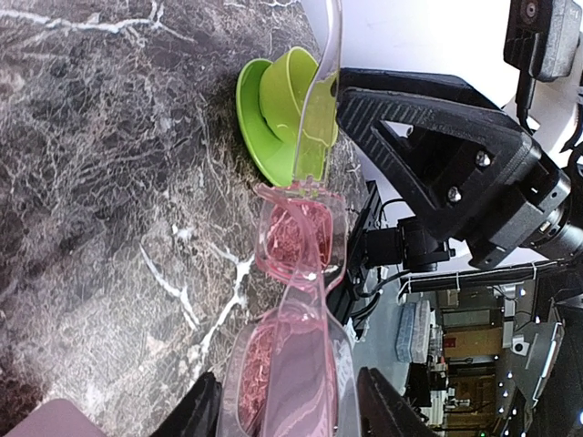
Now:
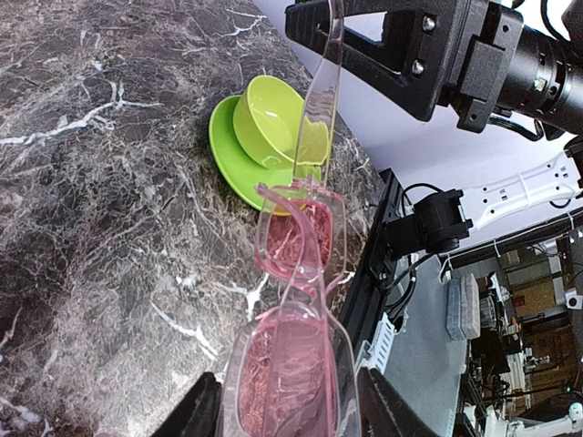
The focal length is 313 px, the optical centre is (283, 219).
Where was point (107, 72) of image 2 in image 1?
out of view
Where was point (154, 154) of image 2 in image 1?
[178, 87]
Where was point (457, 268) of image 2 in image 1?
[414, 292]
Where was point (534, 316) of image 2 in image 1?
[461, 359]
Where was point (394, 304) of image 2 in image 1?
[359, 312]
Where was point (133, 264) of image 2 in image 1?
[130, 197]
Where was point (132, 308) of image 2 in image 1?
[118, 248]
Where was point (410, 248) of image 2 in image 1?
[384, 261]
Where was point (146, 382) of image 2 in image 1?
[116, 342]
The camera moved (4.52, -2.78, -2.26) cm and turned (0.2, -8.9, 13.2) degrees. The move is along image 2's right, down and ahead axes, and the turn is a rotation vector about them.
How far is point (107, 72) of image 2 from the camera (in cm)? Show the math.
Match in image 1: out of view, so can't triangulate
Depth by eye: about 24.1 cm
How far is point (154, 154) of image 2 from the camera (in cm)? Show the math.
Match in image 1: (178, 87)
Lens distortion: too large to triangulate
Depth by eye: about 25.6 cm
